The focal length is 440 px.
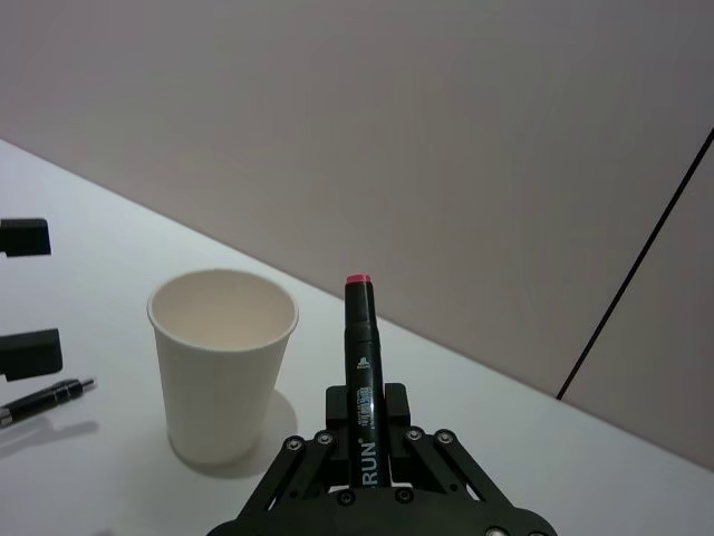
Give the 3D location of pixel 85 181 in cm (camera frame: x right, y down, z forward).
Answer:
(-37.6, -12.2, 60.7)

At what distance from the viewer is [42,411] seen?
0.30m

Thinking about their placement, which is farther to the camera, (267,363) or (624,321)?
(624,321)

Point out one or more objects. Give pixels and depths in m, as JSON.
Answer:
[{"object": "cup", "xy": [218, 357], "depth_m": 0.240}]

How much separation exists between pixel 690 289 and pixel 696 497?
0.18 meters

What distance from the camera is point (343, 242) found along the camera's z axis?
0.49 meters

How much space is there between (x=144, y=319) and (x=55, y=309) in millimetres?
79

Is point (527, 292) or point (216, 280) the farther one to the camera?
point (527, 292)

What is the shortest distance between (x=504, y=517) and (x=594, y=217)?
325 millimetres

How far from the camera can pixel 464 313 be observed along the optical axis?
0.46 meters

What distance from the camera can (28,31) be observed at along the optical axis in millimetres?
553

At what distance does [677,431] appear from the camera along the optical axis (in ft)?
1.33

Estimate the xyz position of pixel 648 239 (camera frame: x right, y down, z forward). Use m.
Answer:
(0.241, -0.024, 0.357)

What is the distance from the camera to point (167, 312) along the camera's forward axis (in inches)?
10.77

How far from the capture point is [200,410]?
26.9 centimetres

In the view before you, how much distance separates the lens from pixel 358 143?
0.43 m

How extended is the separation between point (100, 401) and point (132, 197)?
0.35m

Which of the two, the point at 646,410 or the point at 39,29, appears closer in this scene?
the point at 646,410
